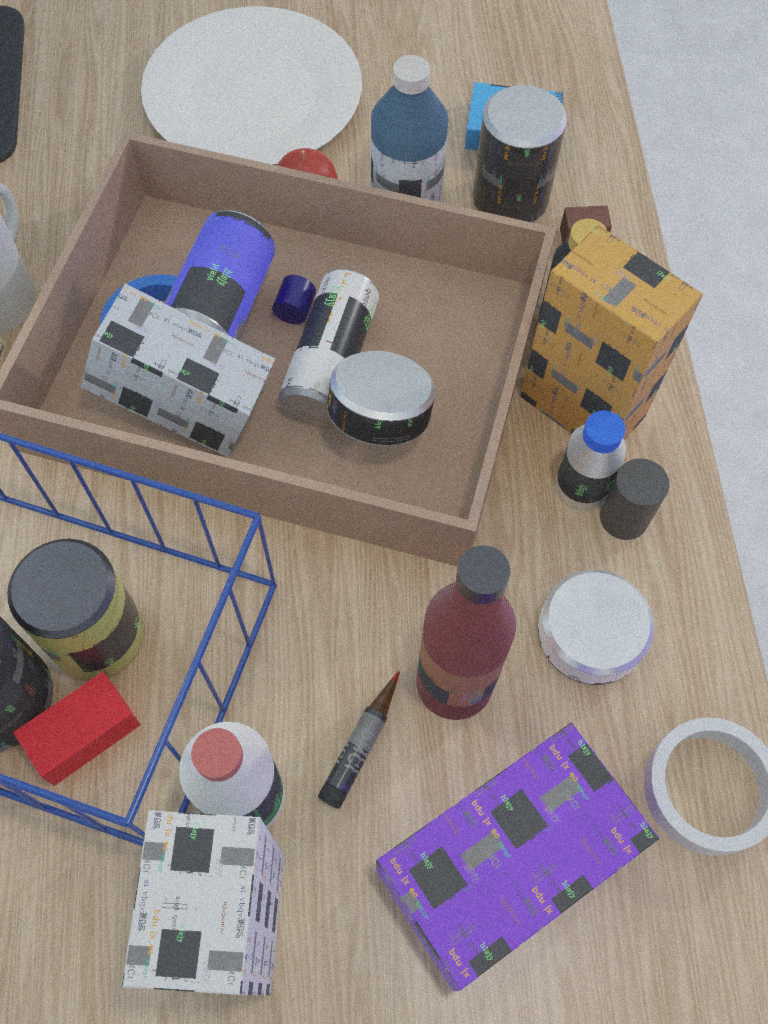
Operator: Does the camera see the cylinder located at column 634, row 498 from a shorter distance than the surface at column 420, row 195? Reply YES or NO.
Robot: YES
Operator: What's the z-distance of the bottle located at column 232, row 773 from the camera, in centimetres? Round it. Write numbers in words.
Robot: Sixty-two centimetres
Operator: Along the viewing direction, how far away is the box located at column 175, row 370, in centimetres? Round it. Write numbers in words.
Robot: Eighty centimetres
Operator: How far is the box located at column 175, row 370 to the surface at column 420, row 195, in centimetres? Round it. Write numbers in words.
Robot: Twenty-nine centimetres
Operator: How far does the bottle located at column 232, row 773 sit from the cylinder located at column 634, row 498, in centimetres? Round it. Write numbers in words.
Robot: Thirty-seven centimetres
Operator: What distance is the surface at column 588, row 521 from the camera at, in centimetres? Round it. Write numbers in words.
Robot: Eighty-six centimetres
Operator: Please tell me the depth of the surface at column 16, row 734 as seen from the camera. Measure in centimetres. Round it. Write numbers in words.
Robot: Seventy-four centimetres
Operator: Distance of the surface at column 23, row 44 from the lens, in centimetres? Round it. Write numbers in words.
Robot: One hundred eight centimetres
